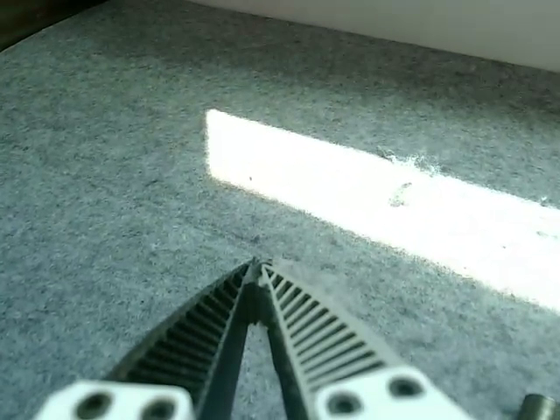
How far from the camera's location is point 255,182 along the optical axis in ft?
0.884

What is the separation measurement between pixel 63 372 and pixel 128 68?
0.940 ft

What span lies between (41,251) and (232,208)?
11.3 centimetres

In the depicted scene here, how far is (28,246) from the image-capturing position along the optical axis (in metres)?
0.234

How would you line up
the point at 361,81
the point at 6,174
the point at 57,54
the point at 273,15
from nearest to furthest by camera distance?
the point at 6,174 < the point at 361,81 < the point at 57,54 < the point at 273,15

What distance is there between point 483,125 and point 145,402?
31.8cm

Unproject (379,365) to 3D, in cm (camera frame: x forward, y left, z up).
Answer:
(8.0, -2.0, -3.1)

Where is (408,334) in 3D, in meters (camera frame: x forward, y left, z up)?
(0.195, -0.063, -0.061)

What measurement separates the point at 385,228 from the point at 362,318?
63mm

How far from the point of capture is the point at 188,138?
303 millimetres

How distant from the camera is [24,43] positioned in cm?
41.5

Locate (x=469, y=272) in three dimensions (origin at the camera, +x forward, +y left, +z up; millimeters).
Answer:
(219, -105, -34)

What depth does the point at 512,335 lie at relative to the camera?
0.638 feet

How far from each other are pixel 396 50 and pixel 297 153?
0.190 meters

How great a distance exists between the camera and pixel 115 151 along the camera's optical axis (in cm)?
29.2

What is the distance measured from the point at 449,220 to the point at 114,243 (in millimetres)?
204

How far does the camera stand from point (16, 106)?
334 millimetres

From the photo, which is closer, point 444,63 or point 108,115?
point 108,115

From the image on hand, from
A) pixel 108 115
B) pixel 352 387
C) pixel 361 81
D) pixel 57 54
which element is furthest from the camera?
pixel 57 54

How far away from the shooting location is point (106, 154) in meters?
0.291

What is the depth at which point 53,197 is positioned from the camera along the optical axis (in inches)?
10.29

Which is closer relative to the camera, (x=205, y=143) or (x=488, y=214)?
(x=488, y=214)
